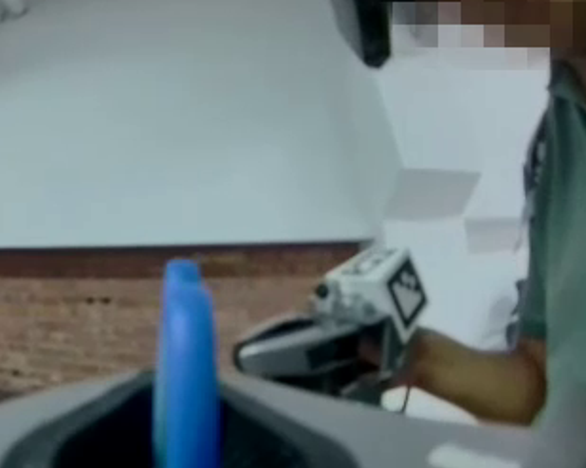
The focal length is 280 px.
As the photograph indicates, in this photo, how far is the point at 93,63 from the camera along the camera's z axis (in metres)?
0.897

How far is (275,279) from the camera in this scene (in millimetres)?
1145

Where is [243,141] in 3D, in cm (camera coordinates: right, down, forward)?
(-16.8, -34.7, 104.2)

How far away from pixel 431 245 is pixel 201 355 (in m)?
1.200

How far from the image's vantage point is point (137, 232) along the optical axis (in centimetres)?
87.7

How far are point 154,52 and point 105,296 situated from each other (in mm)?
1060

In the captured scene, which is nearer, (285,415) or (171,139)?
(285,415)

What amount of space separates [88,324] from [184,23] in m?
1.386

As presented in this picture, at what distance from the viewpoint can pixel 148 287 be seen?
0.983 meters

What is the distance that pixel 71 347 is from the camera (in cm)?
84.5

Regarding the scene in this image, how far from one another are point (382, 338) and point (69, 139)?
3.828 feet

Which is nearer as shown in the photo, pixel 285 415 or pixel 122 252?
pixel 285 415

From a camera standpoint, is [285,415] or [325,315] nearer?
[285,415]

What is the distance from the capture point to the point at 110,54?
0.927 m

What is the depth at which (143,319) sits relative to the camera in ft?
3.149

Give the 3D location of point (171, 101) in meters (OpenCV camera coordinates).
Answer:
(-0.433, -0.525, 0.977)

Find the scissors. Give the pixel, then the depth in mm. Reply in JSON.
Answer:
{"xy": [184, 389], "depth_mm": 72}

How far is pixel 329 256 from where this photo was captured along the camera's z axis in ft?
4.029
